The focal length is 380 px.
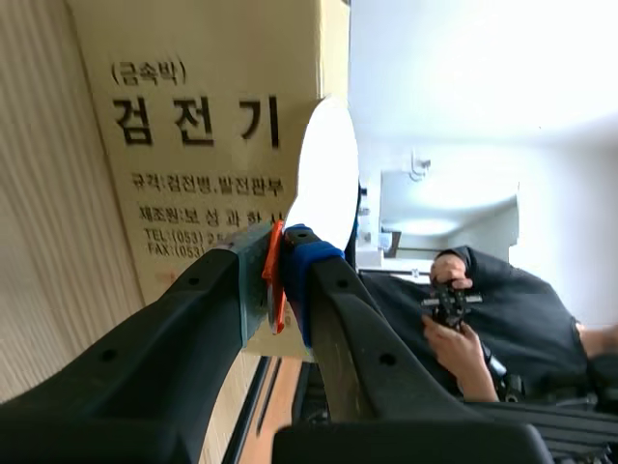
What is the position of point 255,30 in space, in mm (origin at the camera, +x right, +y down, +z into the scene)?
(-22, -73, 136)

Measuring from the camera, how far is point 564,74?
176.7cm

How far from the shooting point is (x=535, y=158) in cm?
253.3

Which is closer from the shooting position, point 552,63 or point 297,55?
point 297,55

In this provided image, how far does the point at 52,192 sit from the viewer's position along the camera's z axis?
14.7 cm

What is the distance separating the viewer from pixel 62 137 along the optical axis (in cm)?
15.0

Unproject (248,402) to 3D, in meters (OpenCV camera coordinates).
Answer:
(-0.074, 0.193, 0.419)

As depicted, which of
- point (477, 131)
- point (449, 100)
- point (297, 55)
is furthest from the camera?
point (477, 131)

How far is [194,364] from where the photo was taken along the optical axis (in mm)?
74

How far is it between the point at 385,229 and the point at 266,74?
3.08 metres

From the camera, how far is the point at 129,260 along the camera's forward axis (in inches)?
7.73

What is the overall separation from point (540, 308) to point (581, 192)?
6.333ft

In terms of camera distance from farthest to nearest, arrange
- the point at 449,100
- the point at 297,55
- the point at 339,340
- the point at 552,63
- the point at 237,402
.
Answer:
the point at 449,100, the point at 552,63, the point at 237,402, the point at 297,55, the point at 339,340

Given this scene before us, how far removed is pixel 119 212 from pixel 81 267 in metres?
0.03

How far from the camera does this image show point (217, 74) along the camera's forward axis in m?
0.15

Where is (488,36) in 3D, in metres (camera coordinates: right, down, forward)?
(0.731, -0.817, 1.572)

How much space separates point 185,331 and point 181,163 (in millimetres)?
112

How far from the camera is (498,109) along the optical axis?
2.15 metres

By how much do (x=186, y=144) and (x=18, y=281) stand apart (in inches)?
3.18

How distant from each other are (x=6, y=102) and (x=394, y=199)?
9.612 ft

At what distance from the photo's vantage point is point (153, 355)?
2.44 inches

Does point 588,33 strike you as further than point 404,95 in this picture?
No

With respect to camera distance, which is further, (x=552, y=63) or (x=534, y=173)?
(x=534, y=173)
